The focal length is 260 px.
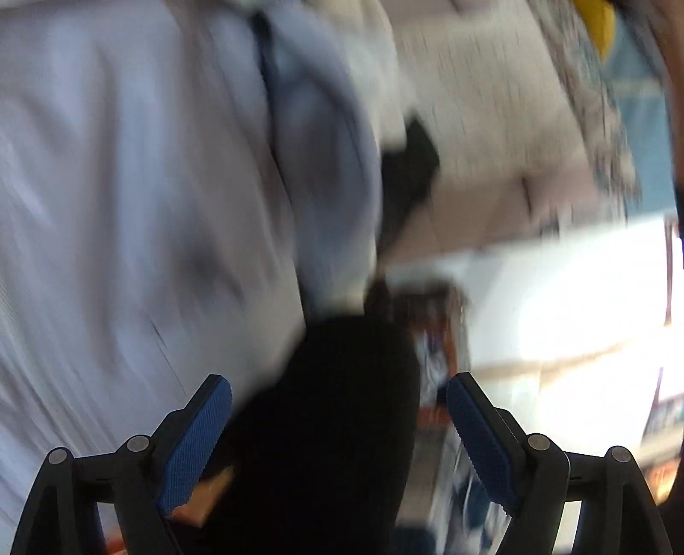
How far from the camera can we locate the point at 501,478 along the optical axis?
0.180ft

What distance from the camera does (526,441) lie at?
0.059 m

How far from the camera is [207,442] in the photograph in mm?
81

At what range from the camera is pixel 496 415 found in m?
0.076

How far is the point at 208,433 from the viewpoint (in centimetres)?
8.4

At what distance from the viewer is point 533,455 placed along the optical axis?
0.171ft
